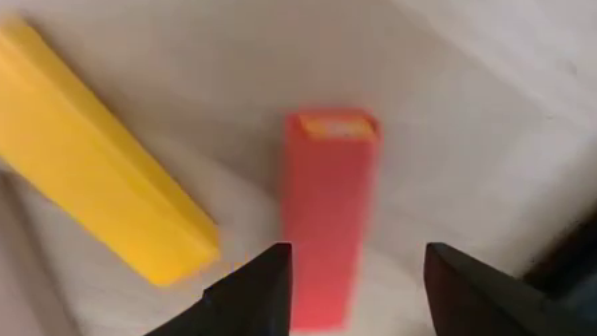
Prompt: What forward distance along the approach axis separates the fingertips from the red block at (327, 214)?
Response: Roughly 14 mm

